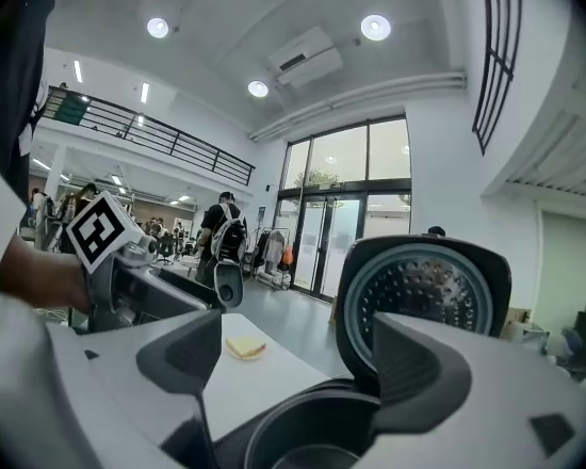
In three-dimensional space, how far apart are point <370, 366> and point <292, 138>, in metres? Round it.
about 5.62m
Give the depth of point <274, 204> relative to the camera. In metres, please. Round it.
about 4.85m
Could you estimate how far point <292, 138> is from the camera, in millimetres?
about 4744mm
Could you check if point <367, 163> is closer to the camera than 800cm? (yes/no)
yes
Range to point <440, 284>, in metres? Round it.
about 0.18m
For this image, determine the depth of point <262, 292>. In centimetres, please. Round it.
about 355cm
